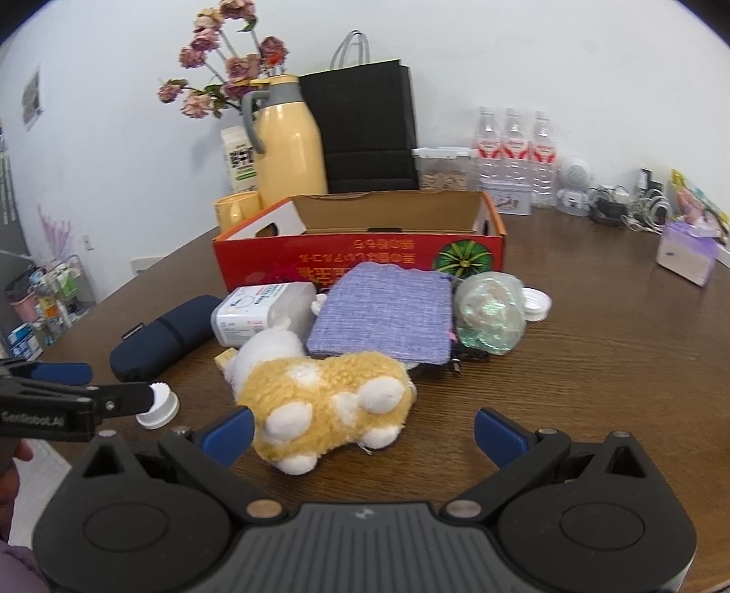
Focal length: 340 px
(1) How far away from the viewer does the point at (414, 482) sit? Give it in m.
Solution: 0.18
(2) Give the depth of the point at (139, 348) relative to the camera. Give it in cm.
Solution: 27
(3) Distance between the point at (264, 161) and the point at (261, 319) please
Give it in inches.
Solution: 18
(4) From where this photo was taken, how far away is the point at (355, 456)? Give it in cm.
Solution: 20
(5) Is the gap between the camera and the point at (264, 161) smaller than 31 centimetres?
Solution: Nope
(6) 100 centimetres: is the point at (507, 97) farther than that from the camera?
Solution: Nope
